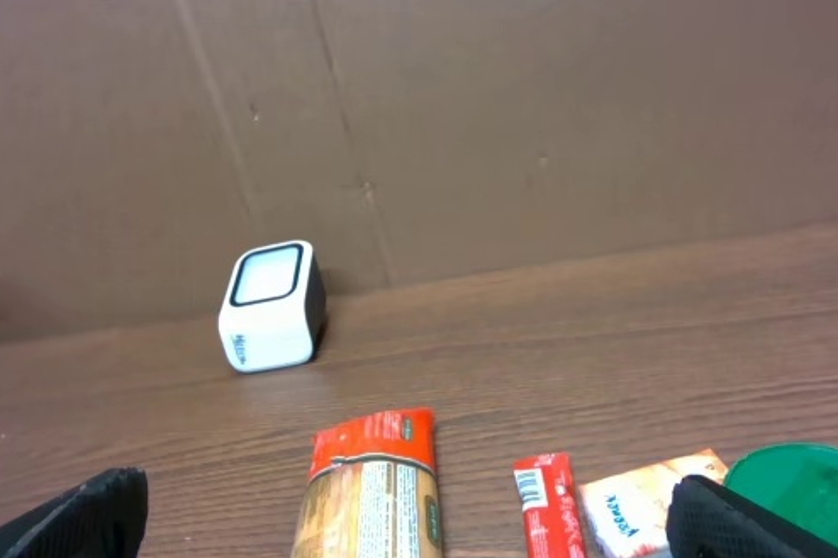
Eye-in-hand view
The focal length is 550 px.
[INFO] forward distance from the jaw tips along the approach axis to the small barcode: 18.1cm
